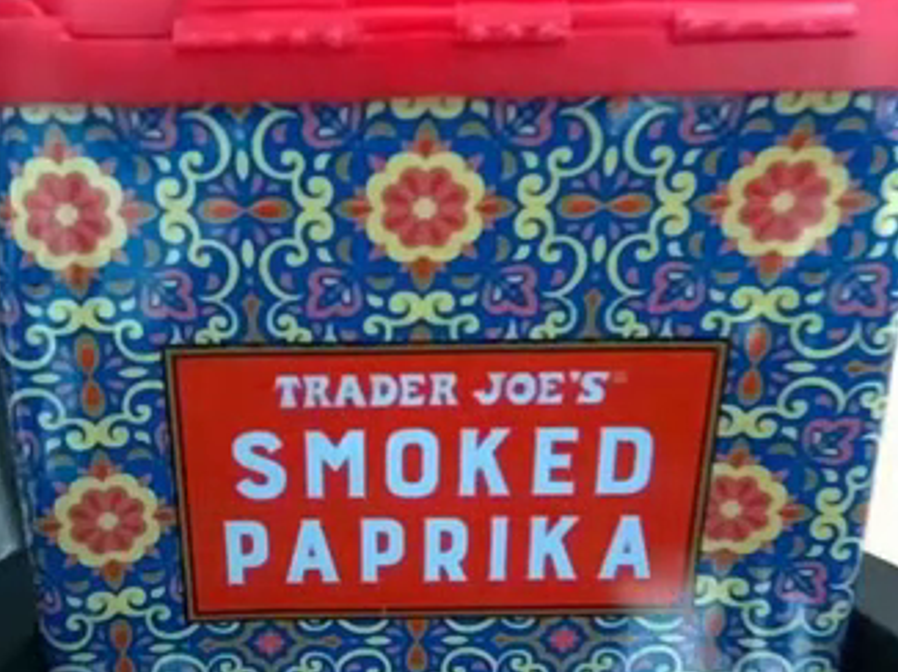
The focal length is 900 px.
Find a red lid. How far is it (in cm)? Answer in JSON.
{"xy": [772, 23], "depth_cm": 5.4}
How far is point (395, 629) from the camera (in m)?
0.069
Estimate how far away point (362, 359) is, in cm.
6.2
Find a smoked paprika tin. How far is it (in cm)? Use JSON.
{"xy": [455, 240], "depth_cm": 5.9}
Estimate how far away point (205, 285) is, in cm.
6.1
